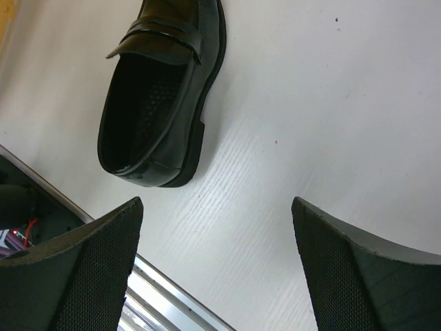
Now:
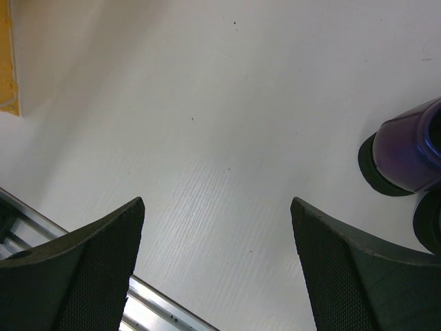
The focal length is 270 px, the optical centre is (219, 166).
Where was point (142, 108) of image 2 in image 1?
[214, 121]
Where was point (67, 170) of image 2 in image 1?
[130, 184]
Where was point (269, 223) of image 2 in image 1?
hidden
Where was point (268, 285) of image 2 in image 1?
out of view
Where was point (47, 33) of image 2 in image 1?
[101, 18]
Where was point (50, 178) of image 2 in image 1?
[112, 190]
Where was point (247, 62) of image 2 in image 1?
[349, 74]
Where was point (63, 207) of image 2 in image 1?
hidden
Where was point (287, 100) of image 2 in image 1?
[399, 129]
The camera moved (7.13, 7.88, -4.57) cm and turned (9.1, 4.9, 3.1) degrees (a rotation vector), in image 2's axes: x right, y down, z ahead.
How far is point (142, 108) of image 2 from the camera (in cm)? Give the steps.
Match in image 1: (214, 121)
Lens distortion: small
Without the rotation = (214, 121) rotated by (-9.1, -4.9, -3.1) degrees = (190, 165)
Disparity in y = 165 - 108 = 57 px
Pixels from centre = 165 - 166 = -1 px
Depth = (focal length × move down - pixels from centre × move ahead) / disparity = (270 × 7.88 - (-1) × (-4.57)) / 57 = (2127.6 - 4.57) / 57 = 2123.03 / 57 = 37.2 cm
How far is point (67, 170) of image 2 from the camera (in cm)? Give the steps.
Match in image 1: (130, 184)
Lens distortion: small
Without the rotation = (130, 184) rotated by (-9.1, -4.9, -3.1) degrees = (103, 235)
Disparity in y = 235 - 170 = 65 px
Pixels from centre = 235 - 166 = 69 px
Depth = (focal length × move down - pixels from centre × move ahead) / disparity = (270 × 7.88 - 69 × (-4.57)) / 65 = (2127.6 - (-315.33)) / 65 = 2442.93 / 65 = 37.6 cm
